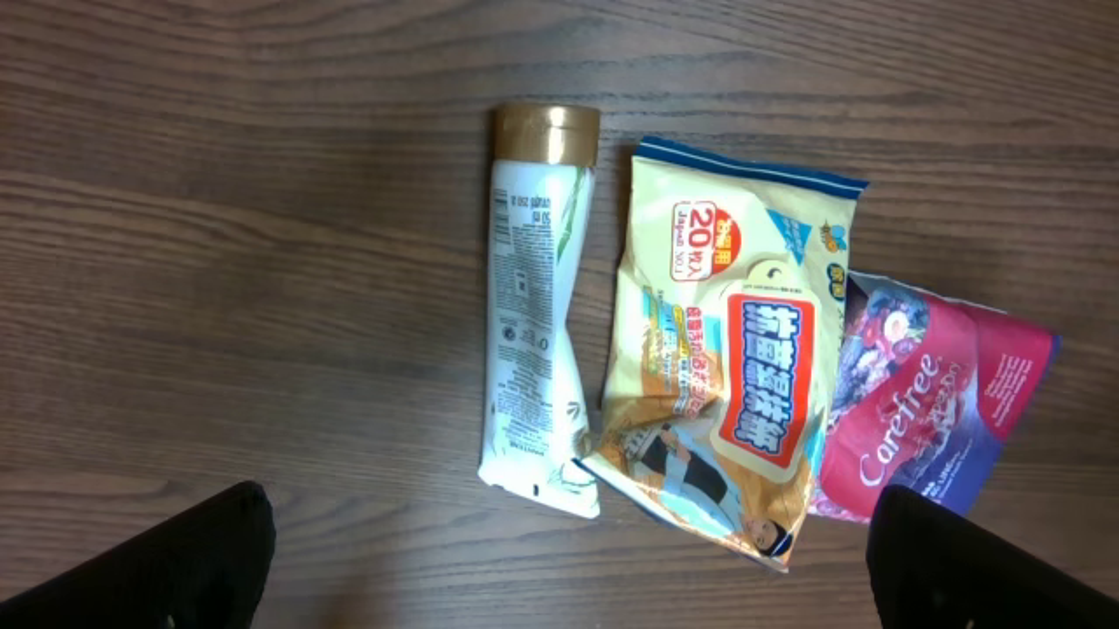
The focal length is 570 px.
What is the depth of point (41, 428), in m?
0.307
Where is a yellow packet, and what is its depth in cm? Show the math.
Pixel: (731, 271)
Opposite edges: (690, 530), (752, 163)
Apparent span = √((752 - 690)² + (530 - 163)²) = 372 px
True span ≈ 18.7 cm
Depth = focal length × true span / apparent span = 570 × 18.7 / 372 = 28.7 cm
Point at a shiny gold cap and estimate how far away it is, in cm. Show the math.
Pixel: (546, 133)
Opposite edges: (495, 130), (596, 137)
Apparent span = √((596 - 495)² + (137 - 130)²) = 101 px
True span ≈ 4.6 cm
Depth = focal length × true span / apparent span = 570 × 4.6 / 101 = 26.0 cm
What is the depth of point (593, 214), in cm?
30.3
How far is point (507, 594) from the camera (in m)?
0.370
